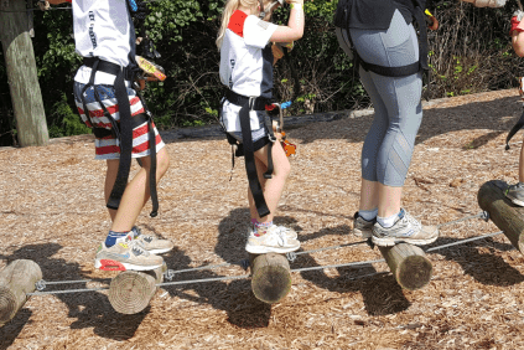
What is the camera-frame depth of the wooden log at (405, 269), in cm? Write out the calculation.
Opposite edges: (398, 243), (422, 288)
True size parallel to the image plane ≈ 25.2 cm
Apparent size = √((422 − 398)² + (288 − 243)²) = 51 px
Focal length ≈ 780 px
Depth = focal length × true size / apparent size = 780 × 25.2 / 51 = 385.4 cm
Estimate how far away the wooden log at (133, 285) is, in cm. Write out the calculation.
Opposite edges: (110, 281), (162, 281)
True size parallel to the image plane ≈ 25.5 cm
Apparent size = 162 − 110 = 52 px
Depth = focal length × true size / apparent size = 780 × 25.5 / 52 = 382.5 cm
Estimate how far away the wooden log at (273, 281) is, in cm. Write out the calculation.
Opposite edges: (270, 253), (270, 304)
True size parallel to the image plane ≈ 25.4 cm
Apparent size = 304 − 253 = 51 px
Depth = focal length × true size / apparent size = 780 × 25.4 / 51 = 388.5 cm
